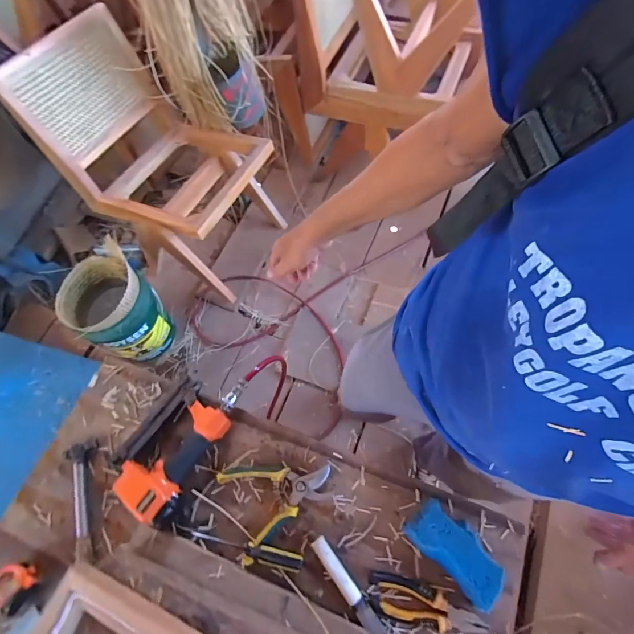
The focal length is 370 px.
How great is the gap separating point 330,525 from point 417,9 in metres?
2.390

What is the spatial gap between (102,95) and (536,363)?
59.04 inches

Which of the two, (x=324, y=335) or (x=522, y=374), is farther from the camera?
(x=324, y=335)

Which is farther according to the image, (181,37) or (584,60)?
(181,37)

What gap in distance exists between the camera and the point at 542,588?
104.8 centimetres

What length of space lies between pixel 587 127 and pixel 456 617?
23.74 inches

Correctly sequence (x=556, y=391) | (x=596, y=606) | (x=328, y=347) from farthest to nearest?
(x=328, y=347)
(x=596, y=606)
(x=556, y=391)

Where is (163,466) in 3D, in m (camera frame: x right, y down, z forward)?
(-0.256, 0.249, 0.606)

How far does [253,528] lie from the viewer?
59.8cm

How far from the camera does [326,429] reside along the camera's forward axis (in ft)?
4.402

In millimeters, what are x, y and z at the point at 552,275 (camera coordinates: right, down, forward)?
(131, -23, 210)

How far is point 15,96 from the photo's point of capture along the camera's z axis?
1057mm

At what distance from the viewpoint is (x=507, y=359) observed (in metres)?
0.274

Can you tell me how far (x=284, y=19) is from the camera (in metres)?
1.634

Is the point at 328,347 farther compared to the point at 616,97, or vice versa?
the point at 328,347

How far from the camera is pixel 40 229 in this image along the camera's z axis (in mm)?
1795

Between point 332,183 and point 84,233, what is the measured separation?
1.348m

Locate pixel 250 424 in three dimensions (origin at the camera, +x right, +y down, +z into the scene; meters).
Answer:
(-0.121, 0.195, 0.661)

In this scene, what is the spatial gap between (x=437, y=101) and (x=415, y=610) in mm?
1554

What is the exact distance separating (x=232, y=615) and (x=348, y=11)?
1792 mm

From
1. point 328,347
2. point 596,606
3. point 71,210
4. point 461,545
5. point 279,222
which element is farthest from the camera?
point 71,210

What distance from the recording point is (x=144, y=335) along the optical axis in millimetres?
1405

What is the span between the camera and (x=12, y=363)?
4.904ft
